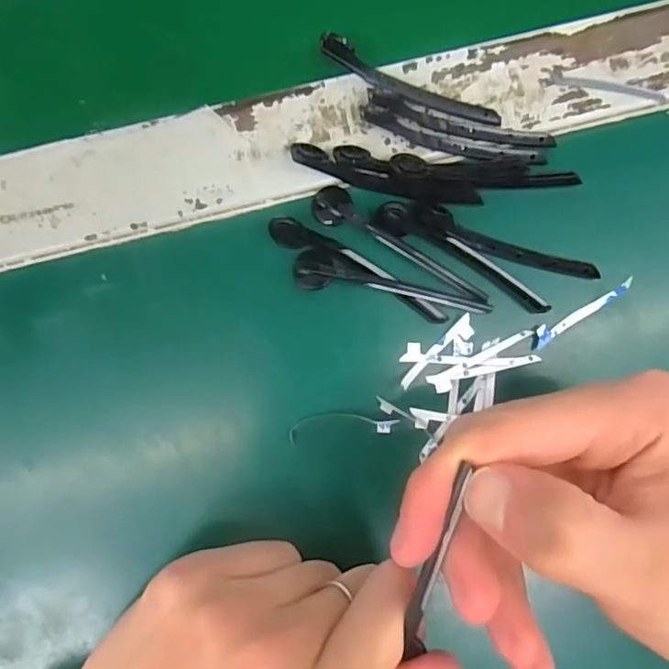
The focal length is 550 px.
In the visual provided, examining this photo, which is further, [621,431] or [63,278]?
[63,278]

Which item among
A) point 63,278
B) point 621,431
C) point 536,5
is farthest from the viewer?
point 536,5

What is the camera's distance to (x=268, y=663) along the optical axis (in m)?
0.15

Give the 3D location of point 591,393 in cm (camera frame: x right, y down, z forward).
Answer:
(7.1, 1.6, 15.2)

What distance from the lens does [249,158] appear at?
20.7cm

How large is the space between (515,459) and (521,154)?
0.12 m

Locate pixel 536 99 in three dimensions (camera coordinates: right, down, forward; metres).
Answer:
(0.078, -0.091, 0.214)

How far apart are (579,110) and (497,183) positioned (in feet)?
0.14

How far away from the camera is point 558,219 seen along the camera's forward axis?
0.696ft

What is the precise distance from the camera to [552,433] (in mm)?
148

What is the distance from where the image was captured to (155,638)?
6.50 inches

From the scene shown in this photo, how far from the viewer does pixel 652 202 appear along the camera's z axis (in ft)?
0.72

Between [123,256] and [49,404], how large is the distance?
0.06 meters

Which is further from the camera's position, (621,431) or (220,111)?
(220,111)

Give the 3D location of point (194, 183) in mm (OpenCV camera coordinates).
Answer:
(-52, -56, 205)

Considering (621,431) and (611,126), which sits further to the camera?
(611,126)

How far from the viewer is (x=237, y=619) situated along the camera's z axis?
15.7 centimetres

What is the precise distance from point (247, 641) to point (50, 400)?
0.12 metres

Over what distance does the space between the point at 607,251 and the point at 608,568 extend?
130 mm

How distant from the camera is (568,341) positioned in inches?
8.36

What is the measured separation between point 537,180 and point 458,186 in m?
0.03

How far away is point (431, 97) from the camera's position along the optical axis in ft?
0.68

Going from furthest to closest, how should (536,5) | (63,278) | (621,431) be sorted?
(536,5), (63,278), (621,431)
